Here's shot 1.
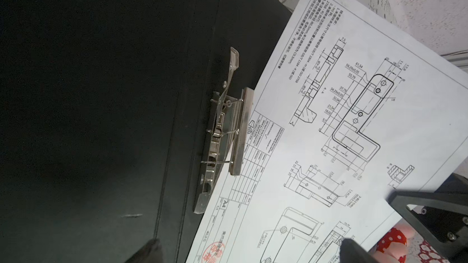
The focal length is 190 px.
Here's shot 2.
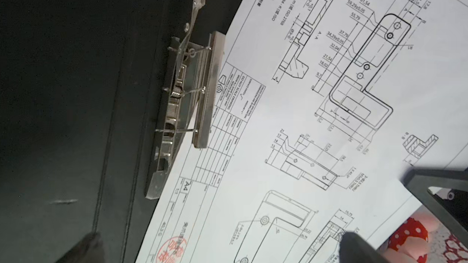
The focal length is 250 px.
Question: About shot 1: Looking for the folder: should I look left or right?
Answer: Left.

